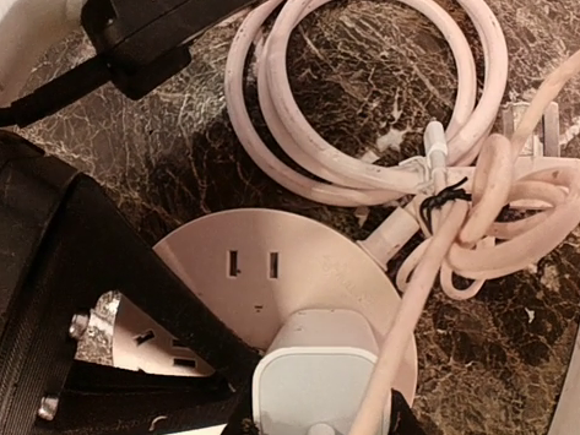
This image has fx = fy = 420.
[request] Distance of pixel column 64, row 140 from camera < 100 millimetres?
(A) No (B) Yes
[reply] (A) No
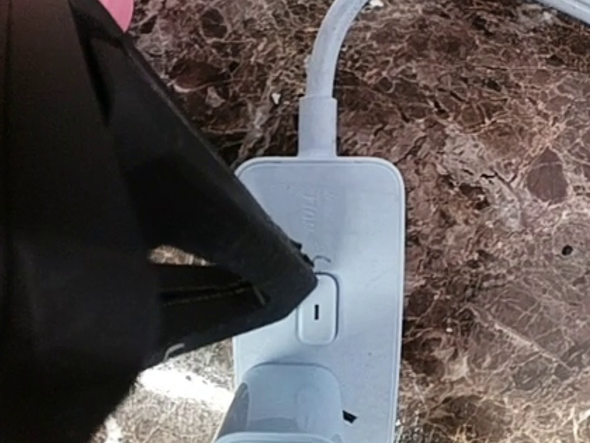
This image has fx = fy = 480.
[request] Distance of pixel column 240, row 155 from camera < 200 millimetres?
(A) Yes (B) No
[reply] (A) Yes
